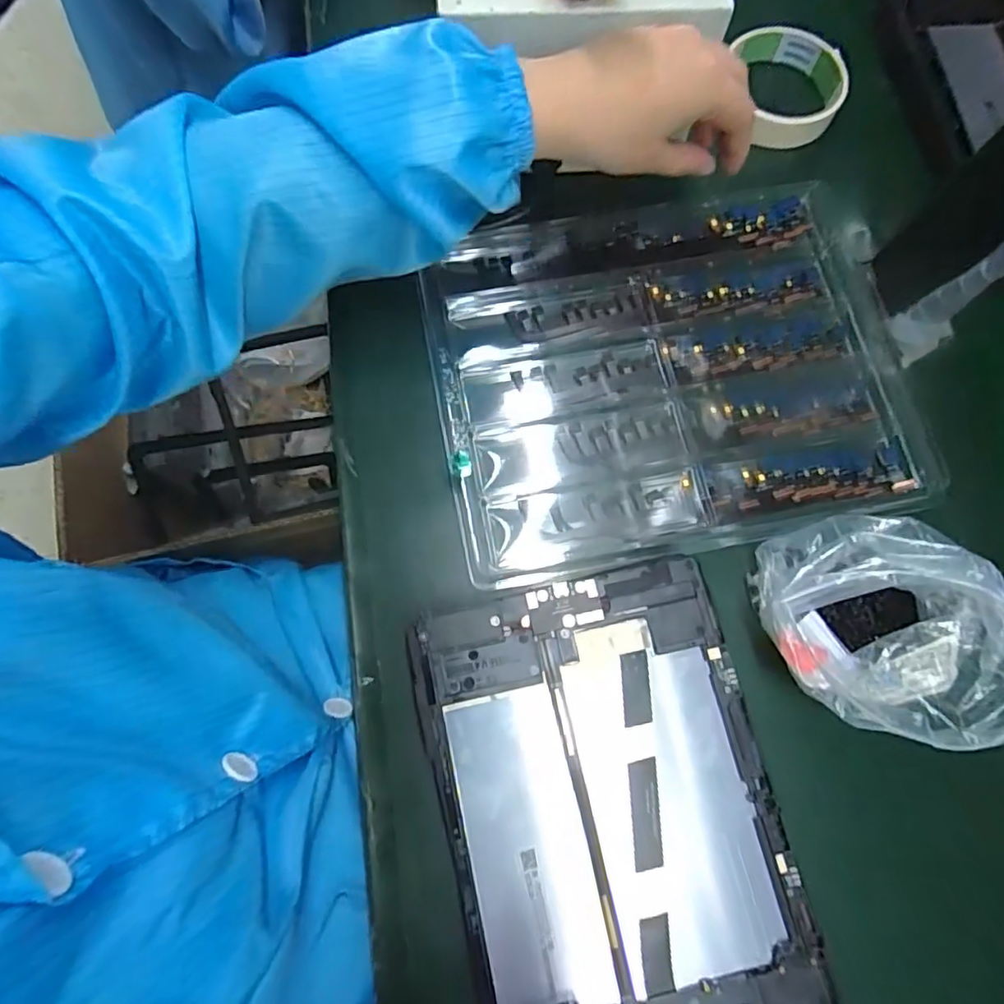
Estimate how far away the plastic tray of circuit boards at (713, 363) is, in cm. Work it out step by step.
Endpoints: (441, 426), (891, 337)
Actual size: about 27.8 cm
Apparent size = sqrt((891 - 441)^2 + (426 - 337)^2) = 459 px
Focal length: about 580 px
Distance from the camera = focal length * actual size / apparent size = 580 * 27.8 / 459 = 35.1 cm
